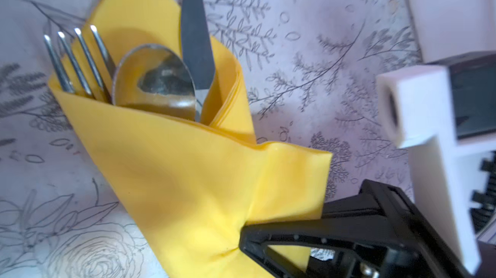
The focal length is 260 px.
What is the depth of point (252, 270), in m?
0.150
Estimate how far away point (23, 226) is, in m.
0.102
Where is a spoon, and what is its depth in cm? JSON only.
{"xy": [151, 81], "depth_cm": 10.7}
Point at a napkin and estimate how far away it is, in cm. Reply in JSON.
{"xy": [192, 176], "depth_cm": 12.1}
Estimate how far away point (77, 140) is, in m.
0.107
